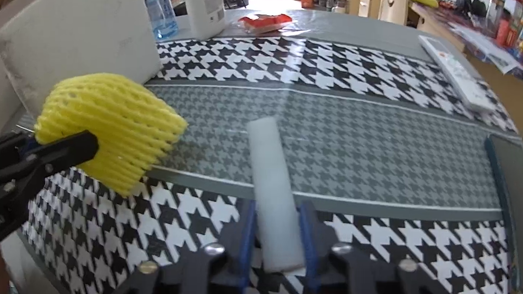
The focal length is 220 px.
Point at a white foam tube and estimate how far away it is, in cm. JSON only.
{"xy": [279, 234], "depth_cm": 11.5}
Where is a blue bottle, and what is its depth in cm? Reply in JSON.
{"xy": [160, 8], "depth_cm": 29.7}
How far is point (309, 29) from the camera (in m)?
0.312
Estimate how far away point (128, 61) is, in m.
0.198
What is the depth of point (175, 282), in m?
0.062
